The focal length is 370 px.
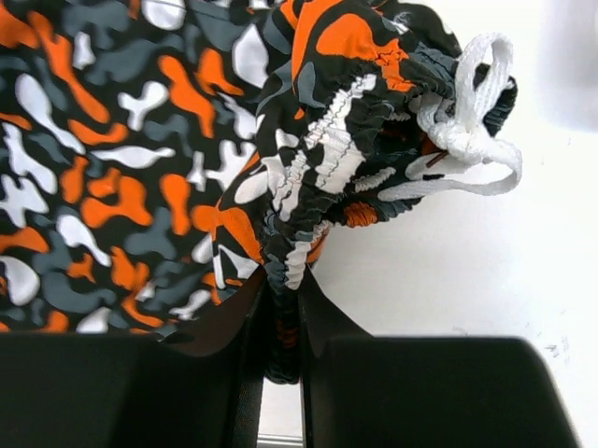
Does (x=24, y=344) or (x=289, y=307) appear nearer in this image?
(x=24, y=344)

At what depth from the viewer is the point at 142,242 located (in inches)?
11.52

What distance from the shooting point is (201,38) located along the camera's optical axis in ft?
0.82

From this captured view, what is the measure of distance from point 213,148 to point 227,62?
63 millimetres

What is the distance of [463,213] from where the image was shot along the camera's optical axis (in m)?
0.30

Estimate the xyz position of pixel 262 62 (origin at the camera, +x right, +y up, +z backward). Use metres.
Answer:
(-0.027, 0.116, -0.251)

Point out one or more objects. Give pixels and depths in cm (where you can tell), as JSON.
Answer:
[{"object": "gathered elastic waistband", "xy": [318, 140], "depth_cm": 9.7}, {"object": "white drawstring", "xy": [467, 131]}]

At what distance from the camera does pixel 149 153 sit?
281 mm

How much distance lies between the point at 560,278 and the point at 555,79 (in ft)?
0.54

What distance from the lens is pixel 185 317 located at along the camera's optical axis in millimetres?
286

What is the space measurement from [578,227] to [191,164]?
32.0 centimetres

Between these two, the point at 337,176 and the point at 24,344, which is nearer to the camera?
the point at 24,344

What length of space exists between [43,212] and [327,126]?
0.986ft

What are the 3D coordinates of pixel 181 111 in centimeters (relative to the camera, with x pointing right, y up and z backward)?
(-8.9, 8.9, -27.1)

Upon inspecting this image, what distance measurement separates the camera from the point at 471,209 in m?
0.30

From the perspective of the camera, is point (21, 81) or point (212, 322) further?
point (21, 81)

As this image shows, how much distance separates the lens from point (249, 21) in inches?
9.62

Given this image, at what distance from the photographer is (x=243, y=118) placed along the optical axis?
0.884 ft
